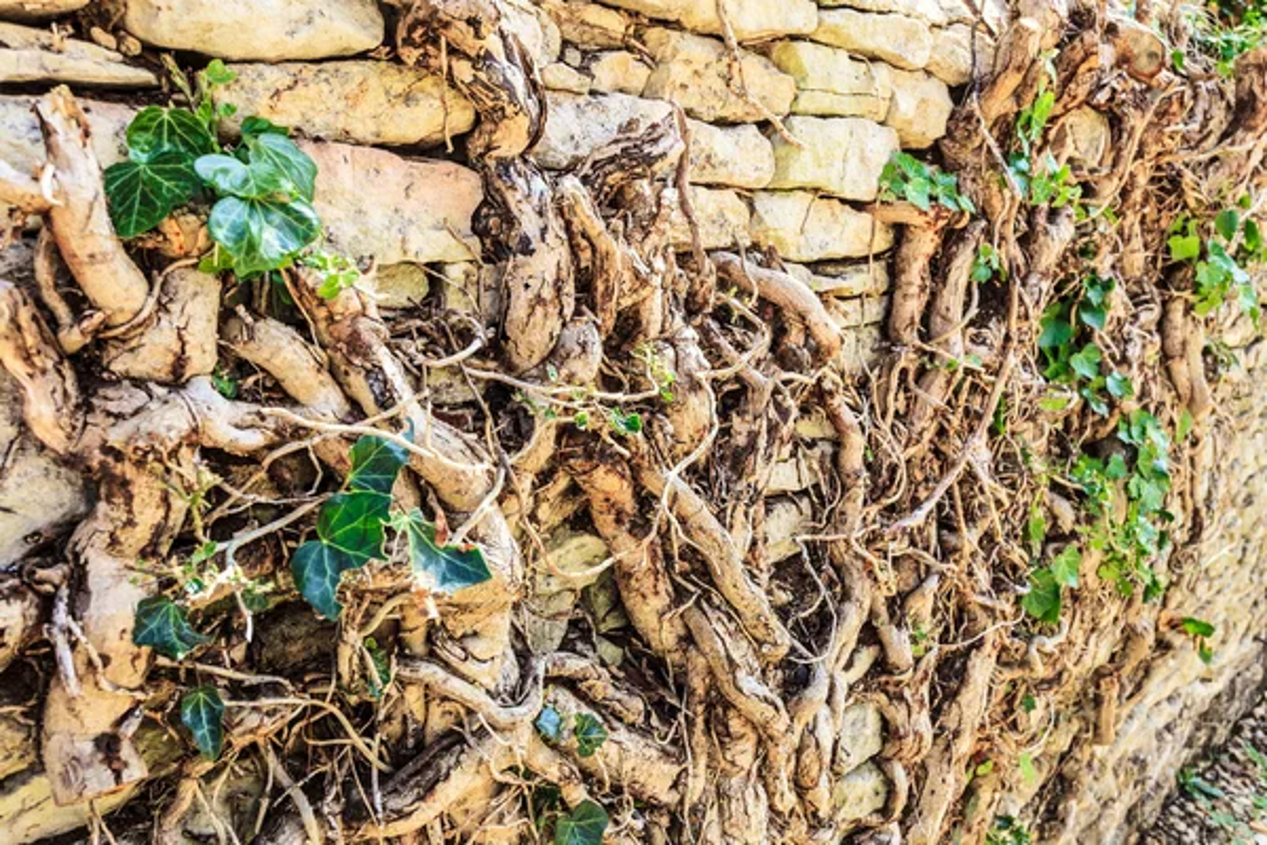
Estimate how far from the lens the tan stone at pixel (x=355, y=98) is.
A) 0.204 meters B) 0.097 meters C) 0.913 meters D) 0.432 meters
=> C) 0.913 meters
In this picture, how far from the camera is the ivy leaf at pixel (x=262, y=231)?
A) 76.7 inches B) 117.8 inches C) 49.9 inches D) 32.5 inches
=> D) 32.5 inches
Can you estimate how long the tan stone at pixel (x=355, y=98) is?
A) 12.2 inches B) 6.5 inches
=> B) 6.5 inches
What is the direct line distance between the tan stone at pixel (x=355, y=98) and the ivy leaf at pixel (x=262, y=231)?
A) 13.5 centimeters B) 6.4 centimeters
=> A) 13.5 centimeters
